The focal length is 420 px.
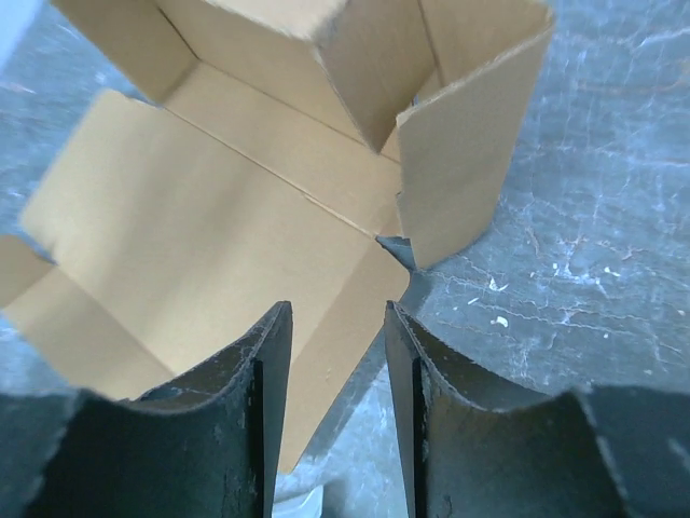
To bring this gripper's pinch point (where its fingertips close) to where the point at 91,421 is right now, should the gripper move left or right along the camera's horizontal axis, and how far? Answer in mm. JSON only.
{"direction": "left", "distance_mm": 19}

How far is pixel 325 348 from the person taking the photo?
313 mm

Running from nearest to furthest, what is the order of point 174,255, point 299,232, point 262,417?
point 262,417 < point 299,232 < point 174,255

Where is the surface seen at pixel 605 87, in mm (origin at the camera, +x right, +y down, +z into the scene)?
(186, -122, 296)

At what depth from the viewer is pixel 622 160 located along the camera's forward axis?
284 mm

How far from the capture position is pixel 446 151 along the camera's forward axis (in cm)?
16.9

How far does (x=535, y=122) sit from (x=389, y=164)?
0.109 metres

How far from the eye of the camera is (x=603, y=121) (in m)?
0.292

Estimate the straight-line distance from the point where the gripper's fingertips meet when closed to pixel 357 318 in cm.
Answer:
16.4

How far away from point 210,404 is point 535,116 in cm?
31.6

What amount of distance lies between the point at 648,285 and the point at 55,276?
0.488 metres

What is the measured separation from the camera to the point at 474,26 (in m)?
0.159

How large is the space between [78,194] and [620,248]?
1.532ft

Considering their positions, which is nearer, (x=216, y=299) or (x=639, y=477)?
(x=639, y=477)

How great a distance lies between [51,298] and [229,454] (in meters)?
0.418

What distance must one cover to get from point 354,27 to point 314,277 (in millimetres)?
204

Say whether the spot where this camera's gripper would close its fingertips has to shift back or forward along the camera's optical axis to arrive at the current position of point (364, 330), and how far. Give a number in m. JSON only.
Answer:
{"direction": "forward", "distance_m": 0.158}

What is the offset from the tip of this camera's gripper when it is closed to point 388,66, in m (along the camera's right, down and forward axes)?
(0.021, -0.098, 0.024)

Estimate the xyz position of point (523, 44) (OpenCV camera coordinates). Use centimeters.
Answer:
(5.7, -6.8, 13.3)

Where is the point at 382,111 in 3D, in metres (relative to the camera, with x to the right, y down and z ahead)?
(0.017, -0.065, 0.185)

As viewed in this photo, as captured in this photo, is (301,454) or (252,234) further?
(252,234)

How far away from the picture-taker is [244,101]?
37.8cm

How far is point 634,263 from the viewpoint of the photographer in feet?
0.887

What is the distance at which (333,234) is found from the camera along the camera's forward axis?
1.080 ft

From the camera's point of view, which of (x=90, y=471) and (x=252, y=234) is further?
(x=252, y=234)

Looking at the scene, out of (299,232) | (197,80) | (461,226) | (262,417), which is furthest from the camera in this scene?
(197,80)

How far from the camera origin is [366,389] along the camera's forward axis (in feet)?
0.988
